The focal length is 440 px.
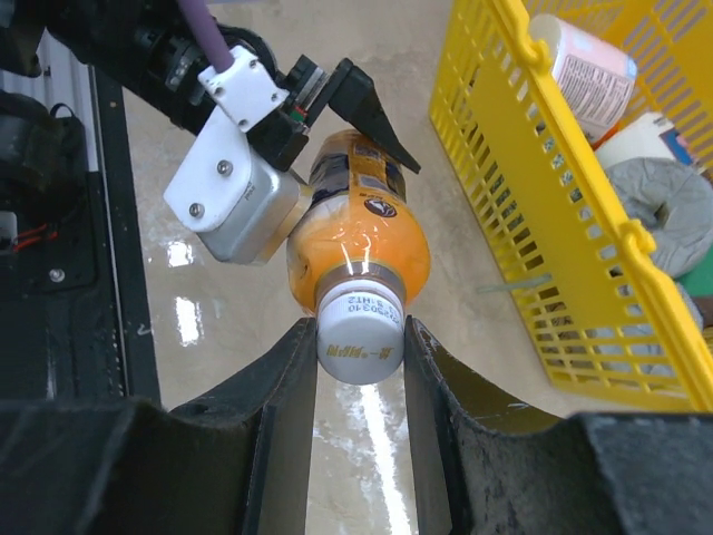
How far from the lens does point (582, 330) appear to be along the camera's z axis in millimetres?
392

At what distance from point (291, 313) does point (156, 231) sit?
0.176 meters

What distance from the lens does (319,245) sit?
0.568 feet

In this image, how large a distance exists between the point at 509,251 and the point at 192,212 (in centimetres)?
38.0

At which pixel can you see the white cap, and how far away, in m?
(359, 332), 0.140 m

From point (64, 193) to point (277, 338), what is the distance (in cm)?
26.4

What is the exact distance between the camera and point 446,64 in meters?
0.468

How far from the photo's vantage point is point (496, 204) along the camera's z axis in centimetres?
46.9

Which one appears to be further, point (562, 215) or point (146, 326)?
point (146, 326)

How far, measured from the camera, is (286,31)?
57.8cm

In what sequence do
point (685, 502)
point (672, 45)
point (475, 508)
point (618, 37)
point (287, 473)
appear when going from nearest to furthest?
point (685, 502) < point (475, 508) < point (287, 473) < point (672, 45) < point (618, 37)

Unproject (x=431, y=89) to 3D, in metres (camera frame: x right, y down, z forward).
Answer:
(0.088, -0.246, 0.582)

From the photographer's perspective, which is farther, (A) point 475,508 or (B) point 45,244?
(B) point 45,244

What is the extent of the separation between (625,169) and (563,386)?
23.0 centimetres

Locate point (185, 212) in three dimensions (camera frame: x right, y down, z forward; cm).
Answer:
(-7.0, -2.4, 16.9)

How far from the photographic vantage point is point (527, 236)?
1.413 ft

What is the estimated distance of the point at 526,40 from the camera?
1.026ft

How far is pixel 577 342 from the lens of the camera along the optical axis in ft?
1.335
